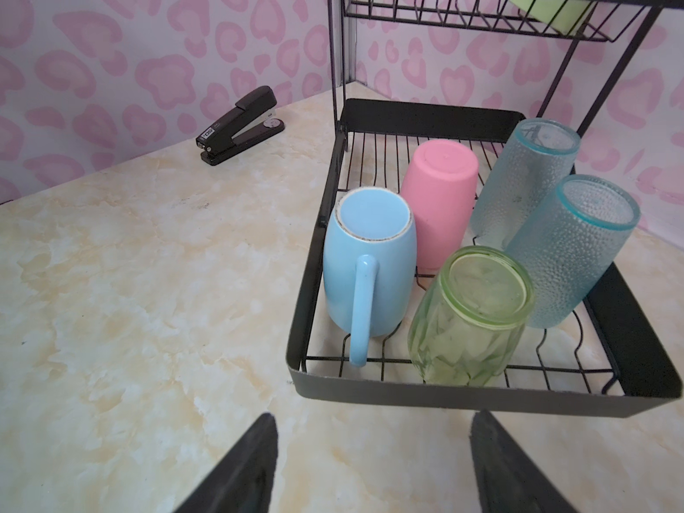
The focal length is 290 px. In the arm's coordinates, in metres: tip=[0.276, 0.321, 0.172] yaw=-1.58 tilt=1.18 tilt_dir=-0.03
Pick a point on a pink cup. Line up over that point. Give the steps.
Pink cup: at (442, 174)
Spot straight below the gripper: (360, 486)
Gap right in the picture ≈ 0.063 m
Gap up in the picture ≈ 0.188 m
Picture right, in the arm's axes = (cos(yaw), sin(yaw)) = (cos(-1.58), sin(-1.58)) = (-0.009, -1.000)
Picture up, in the arm's axes = (-sin(yaw), cos(yaw)) = (1.000, -0.009)
Move = gap right · picture right + gap up · picture up = 0.063 · (-0.009, -1.000) + 0.188 · (1.000, -0.009) = (0.187, -0.065) m
New position = tip + move = (0.276, 0.321) + (0.187, -0.065) = (0.463, 0.256) m
Length of the move = √(0.187² + (-0.065)²) = 0.198 m
Lined up already (within 0.02 m)? 0.198 ≥ 0.02, so no
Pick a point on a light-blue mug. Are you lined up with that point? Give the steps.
Light-blue mug: at (370, 256)
Spot straight below the gripper: (360, 486)
Gap right in the picture ≈ 0.002 m
Gap up in the picture ≈ 0.108 m
Picture right, in the arm's axes = (cos(yaw), sin(yaw)) = (cos(-1.58), sin(-1.58)) = (-0.009, -1.000)
Picture up, in the arm's axes = (-sin(yaw), cos(yaw)) = (1.000, -0.009)
Move = gap right · picture right + gap up · picture up = 0.002 · (-0.009, -1.000) + 0.108 · (1.000, -0.009) = (0.108, -0.003) m
New position = tip + move = (0.276, 0.321) + (0.108, -0.003) = (0.384, 0.318) m
Length of the move = √(0.108² + (-0.003)²) = 0.108 m
Lined up (within 0.02 m)? 0.108 ≥ 0.02, so no
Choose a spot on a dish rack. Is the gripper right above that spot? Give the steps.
Dish rack: at (592, 366)
Spot straight below the gripper: (360, 486)
Gap right in the picture ≈ 0.209 m
Gap up in the picture ≈ 0.080 m
Picture right, in the arm's axes = (cos(yaw), sin(yaw)) = (cos(-1.58), sin(-1.58)) = (-0.009, -1.000)
Picture up, in the arm's axes = (-sin(yaw), cos(yaw)) = (1.000, -0.009)
Move = gap right · picture right + gap up · picture up = 0.209 · (-0.009, -1.000) + 0.080 · (1.000, -0.009) = (0.078, -0.210) m
New position = tip + move = (0.276, 0.321) + (0.078, -0.210) = (0.354, 0.111) m
Length of the move = √(0.078² + (-0.210)²) = 0.224 m
Lined up (within 0.02 m)? 0.224 ≥ 0.02, so no
